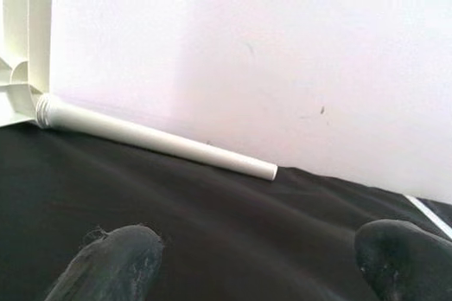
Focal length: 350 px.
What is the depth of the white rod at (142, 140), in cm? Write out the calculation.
Real size ≈ 36.4 cm
Opposite edges: (37, 108), (270, 180)
Size in pixels = √((270 - 37)² + (180 - 108)²) = 244 px
Depth = focal length × real size / size in pixels = 350 × 36.4 / 244 = 52.2 cm
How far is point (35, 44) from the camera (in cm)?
46.5
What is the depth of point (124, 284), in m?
0.075
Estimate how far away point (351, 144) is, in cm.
66.4
